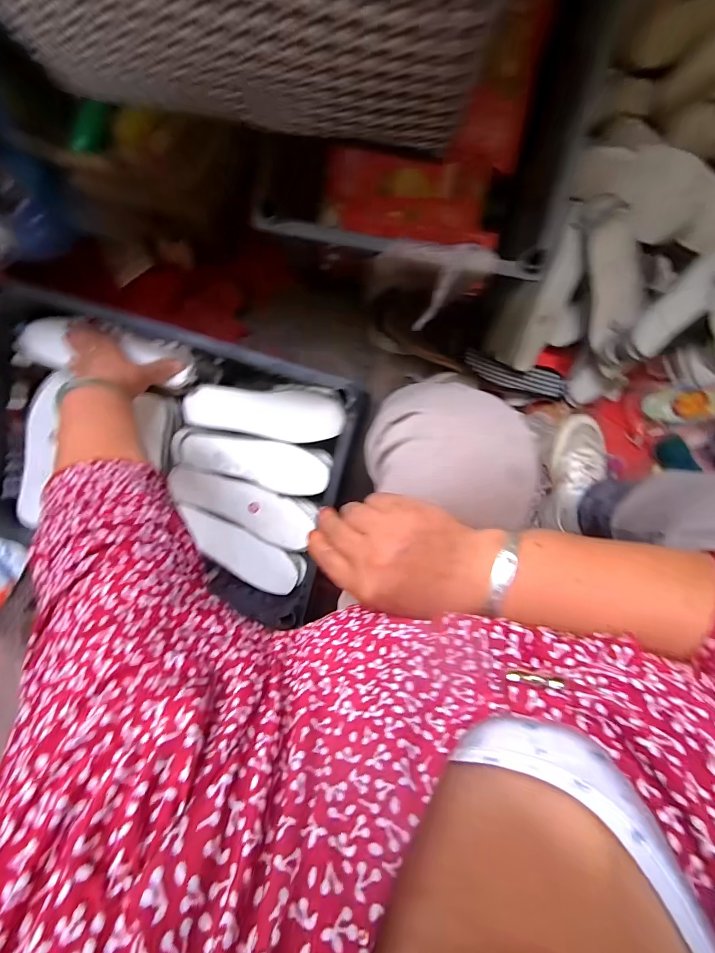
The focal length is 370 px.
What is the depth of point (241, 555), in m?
0.55
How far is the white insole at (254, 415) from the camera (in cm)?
52.0
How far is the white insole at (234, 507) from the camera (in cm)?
55.4
